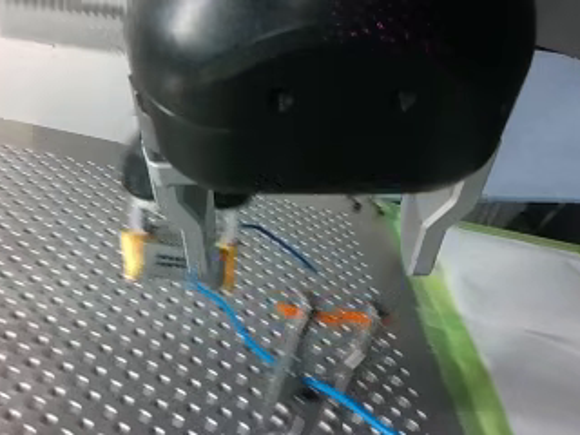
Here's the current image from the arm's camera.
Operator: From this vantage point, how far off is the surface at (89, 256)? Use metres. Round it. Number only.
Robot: 0.44
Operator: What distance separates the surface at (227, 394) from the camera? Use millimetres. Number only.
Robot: 355
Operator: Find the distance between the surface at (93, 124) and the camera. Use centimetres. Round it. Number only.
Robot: 108
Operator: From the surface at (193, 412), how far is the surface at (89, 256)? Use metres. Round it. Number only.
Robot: 0.17
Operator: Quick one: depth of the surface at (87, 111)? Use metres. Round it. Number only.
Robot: 1.06
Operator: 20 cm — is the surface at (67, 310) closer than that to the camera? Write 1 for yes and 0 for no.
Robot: 0
